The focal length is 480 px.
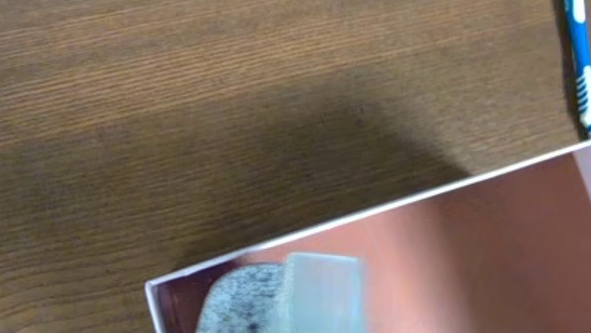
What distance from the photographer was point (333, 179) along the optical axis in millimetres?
275

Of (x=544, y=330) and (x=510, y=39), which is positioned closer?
(x=544, y=330)

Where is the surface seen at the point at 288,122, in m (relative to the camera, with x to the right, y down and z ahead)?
(-0.003, -0.025, 0.278)

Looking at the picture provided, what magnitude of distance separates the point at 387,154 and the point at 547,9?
161mm

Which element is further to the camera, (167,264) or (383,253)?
(383,253)

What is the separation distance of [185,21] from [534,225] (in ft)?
0.728

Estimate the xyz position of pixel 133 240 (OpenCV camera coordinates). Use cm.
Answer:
(-8.3, 3.9, 25.0)

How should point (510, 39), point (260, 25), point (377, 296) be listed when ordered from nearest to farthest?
1. point (377, 296)
2. point (260, 25)
3. point (510, 39)

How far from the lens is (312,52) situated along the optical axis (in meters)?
0.290

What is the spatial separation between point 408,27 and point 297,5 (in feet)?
0.233

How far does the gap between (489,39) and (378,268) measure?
0.169 meters

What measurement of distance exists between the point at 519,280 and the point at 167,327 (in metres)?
0.204

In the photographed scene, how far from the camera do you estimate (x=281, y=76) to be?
11.17 inches

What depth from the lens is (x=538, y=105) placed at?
1.017ft

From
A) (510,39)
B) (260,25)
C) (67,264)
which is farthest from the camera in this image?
(510,39)

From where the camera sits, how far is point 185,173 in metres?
0.262

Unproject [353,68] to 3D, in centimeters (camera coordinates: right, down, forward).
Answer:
(3.6, -5.8, 29.3)

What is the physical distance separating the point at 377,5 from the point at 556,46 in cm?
12.8

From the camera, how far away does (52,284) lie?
0.785 ft

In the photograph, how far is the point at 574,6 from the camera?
31.9 cm

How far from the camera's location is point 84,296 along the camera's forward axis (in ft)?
0.789

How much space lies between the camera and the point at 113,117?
10.33 inches
